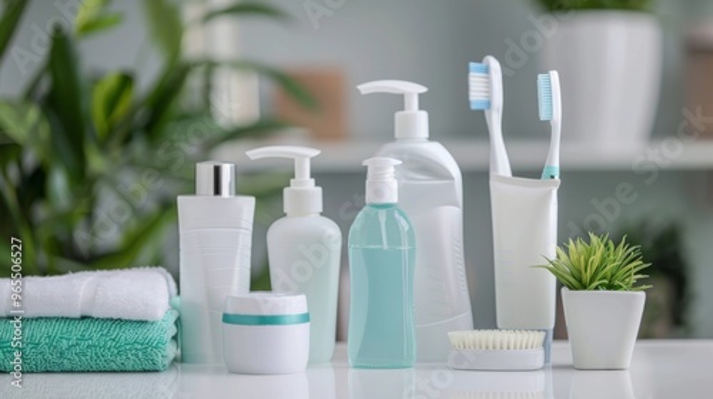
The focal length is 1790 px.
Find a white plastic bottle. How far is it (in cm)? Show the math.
Pixel: (429, 223)
Opposite edges: (407, 83), (447, 356)
Apparent size = √((447 - 407)² + (356 - 83)²) = 276 px
Real size ≈ 18.9 cm
Depth = focal length · real size / apparent size = 1790 · 18.9 / 276 = 122.6 cm
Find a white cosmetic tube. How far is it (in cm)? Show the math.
Pixel: (211, 258)
Opposite edges: (200, 362), (221, 163)
Apparent size = √((221 - 200)² + (362 - 163)²) = 200 px
Real size ≈ 13.7 cm
Depth = focal length · real size / apparent size = 1790 · 13.7 / 200 = 122.6 cm
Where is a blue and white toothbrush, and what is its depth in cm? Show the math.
Pixel: (491, 107)
Opposite edges: (484, 59), (502, 174)
Apparent size = √((502 - 484)² + (174 - 59)²) = 116 px
Real size ≈ 8.1 cm
Depth = focal length · real size / apparent size = 1790 · 8.1 / 116 = 125.0 cm
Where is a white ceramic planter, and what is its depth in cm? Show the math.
Pixel: (606, 76)
Opposite edges: (599, 12), (616, 150)
Apparent size = √((616 - 599)² + (150 - 12)²) = 139 px
Real size ≈ 16.8 cm
Depth = focal length · real size / apparent size = 1790 · 16.8 / 139 = 216.3 cm
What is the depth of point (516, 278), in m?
1.212
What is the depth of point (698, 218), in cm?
233.2
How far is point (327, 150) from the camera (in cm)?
214.9
